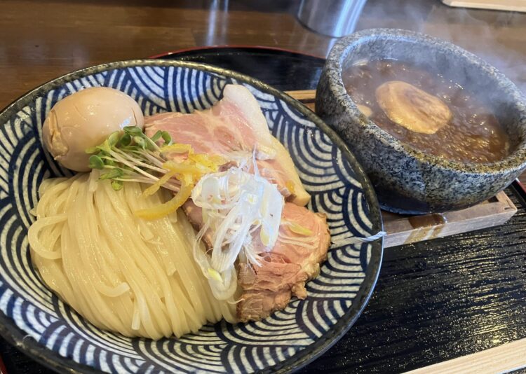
I want to know how far the whole marinated egg in broth at x=87, y=123 is from the noodle mound at x=120, y=259. No need to be exact. Say it as you would aloud. Answer: seven centimetres
What's the real length of the whole marinated egg in broth at x=87, y=123, longest dimension? No need to be exact. Say it as you would aloud. Answer: five centimetres
Which of these two is further from the camera: the dipping broth at x=426, y=111, the shredded white scallion? Answer: the dipping broth
Let me know whether the shredded white scallion exceeds 8 centimetres in width. Answer: no
Which is bigger, the dipping broth at x=426, y=111 or the wooden slatted stand? Answer: the wooden slatted stand
What's the distance from my viewpoint to the noodle mound? No need to be exact. Say it as you would aloud. Answer: twenty-nine centimetres
